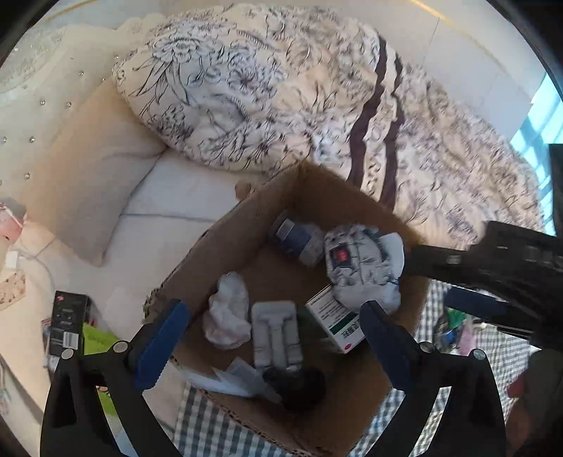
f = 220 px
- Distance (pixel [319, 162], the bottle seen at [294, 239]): 0.127 m
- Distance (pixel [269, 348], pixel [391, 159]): 0.378 m
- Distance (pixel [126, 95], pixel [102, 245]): 0.311 m
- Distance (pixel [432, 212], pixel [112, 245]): 0.591 m
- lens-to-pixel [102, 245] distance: 0.292 m
